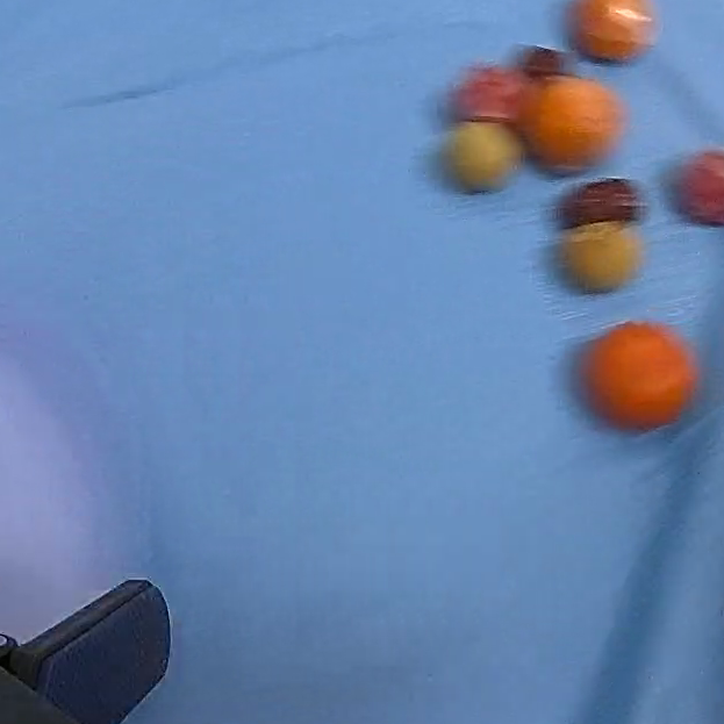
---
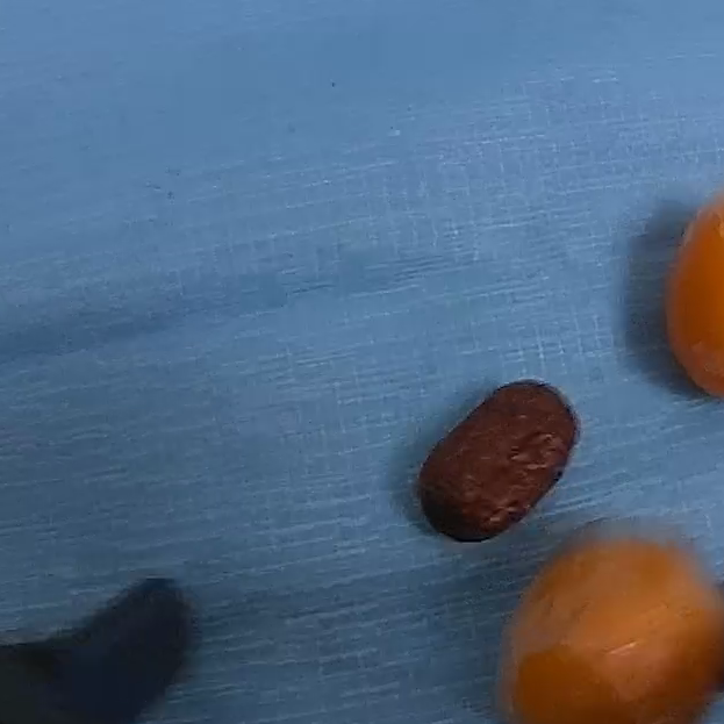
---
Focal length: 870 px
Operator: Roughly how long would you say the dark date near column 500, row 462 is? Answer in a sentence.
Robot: Based on the photo, the length of the dark date near column 500, row 462 is estimated at 3.3 cm.
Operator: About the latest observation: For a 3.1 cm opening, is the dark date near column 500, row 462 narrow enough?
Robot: yes
